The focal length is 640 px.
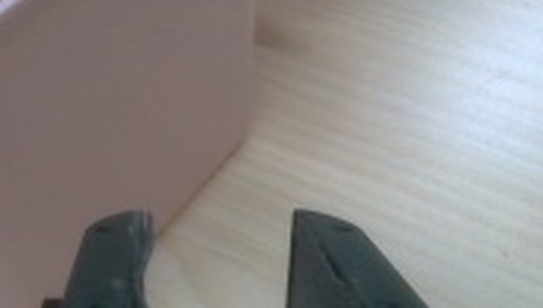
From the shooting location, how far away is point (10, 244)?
0.172m

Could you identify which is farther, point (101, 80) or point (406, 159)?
point (406, 159)

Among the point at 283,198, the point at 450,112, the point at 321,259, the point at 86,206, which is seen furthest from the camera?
the point at 450,112

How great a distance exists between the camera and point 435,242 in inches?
9.92

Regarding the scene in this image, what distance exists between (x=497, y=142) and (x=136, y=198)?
0.157 m

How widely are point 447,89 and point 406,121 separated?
2.9cm

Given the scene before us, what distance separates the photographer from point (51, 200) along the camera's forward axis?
0.584 feet

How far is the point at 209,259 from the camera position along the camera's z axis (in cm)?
24.2

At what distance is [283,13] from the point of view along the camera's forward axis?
0.351 metres

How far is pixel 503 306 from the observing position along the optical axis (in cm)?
23.4

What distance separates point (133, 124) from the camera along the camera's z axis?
19.8 centimetres

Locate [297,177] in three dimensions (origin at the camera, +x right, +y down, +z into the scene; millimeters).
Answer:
(10, 10, 273)

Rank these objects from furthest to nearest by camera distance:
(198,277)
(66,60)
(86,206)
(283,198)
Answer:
(283,198), (198,277), (86,206), (66,60)

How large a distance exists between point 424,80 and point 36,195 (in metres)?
0.201

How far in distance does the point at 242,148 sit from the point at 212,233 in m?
0.048

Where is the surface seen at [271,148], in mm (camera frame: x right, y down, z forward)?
(-1, -2, 284)

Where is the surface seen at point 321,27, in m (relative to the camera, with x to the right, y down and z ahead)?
(0.023, -0.063, 0.343)

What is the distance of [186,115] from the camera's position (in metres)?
0.226

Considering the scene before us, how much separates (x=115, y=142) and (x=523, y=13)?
0.240 metres

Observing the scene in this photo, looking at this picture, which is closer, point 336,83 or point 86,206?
point 86,206

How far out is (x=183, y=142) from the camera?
0.233 metres

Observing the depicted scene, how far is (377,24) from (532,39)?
0.236 feet
